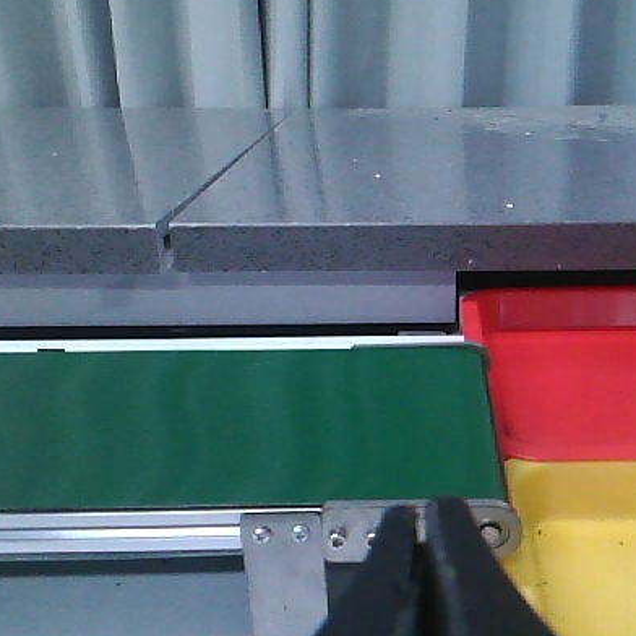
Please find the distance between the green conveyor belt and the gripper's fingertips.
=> 0.326 m
